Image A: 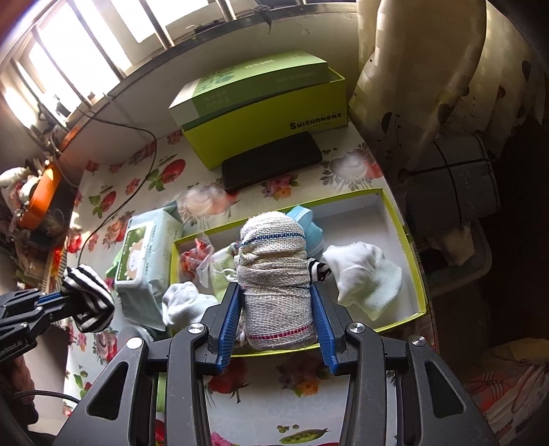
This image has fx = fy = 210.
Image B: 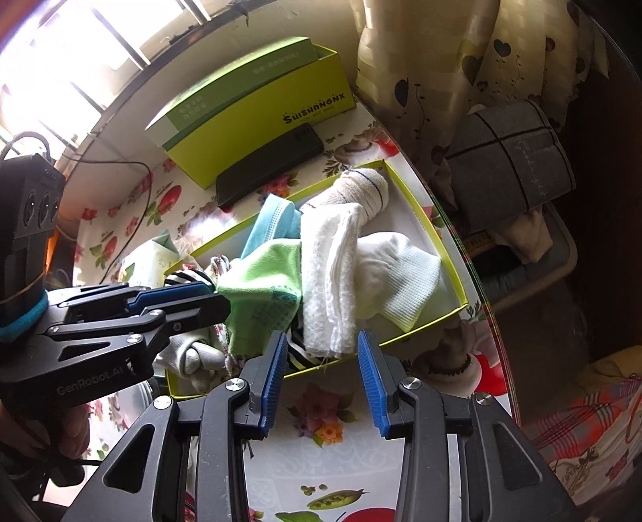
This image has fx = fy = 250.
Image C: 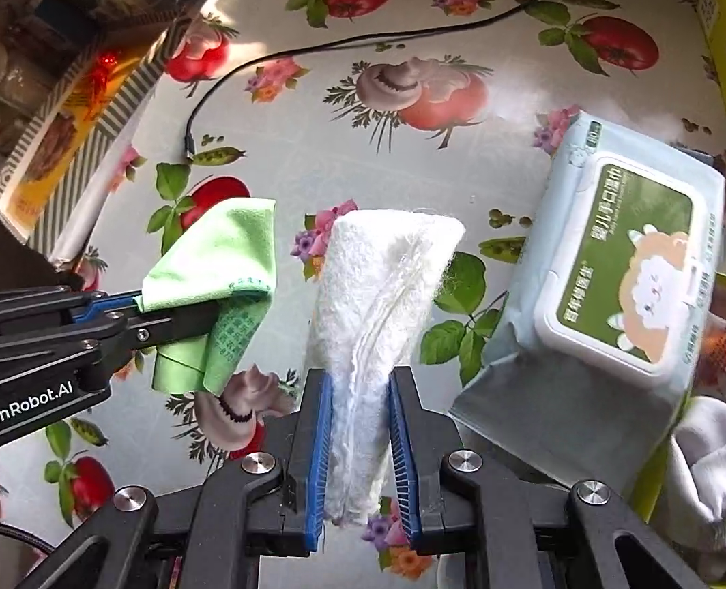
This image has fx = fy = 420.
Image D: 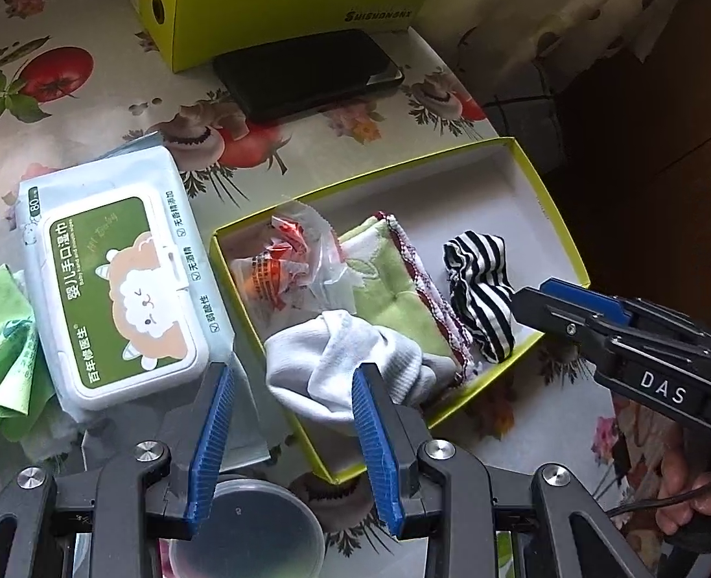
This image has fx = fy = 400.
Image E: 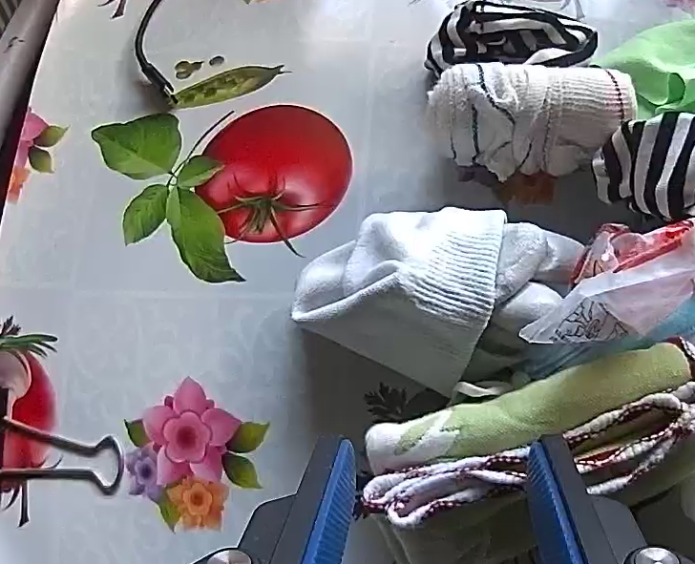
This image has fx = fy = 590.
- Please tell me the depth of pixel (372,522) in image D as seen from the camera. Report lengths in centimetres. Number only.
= 23
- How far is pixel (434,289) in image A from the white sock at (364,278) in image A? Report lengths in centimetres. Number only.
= 46
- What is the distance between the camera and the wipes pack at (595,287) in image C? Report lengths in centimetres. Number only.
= 15
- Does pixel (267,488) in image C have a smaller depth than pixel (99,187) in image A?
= Yes.
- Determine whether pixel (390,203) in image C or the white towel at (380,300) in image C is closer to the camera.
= white towel at (380,300) in image C
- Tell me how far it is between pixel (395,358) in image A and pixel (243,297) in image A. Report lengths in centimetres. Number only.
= 8
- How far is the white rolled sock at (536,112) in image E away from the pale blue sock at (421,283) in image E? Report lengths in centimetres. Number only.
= 8
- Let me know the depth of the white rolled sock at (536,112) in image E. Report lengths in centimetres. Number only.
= 20
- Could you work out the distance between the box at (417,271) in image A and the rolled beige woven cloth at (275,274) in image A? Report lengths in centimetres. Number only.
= 16
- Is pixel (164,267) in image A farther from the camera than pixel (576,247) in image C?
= Yes.
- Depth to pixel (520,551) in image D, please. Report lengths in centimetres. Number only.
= 7
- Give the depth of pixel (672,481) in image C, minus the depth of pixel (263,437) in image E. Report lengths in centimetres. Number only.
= -8
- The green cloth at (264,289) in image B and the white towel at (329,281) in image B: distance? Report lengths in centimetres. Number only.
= 5
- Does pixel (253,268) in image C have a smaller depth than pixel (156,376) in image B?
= Yes.
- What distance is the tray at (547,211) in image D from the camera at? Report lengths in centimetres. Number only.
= 33
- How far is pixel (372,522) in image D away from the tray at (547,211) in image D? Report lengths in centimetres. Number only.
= 29
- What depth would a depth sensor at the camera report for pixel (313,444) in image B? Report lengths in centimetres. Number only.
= 17
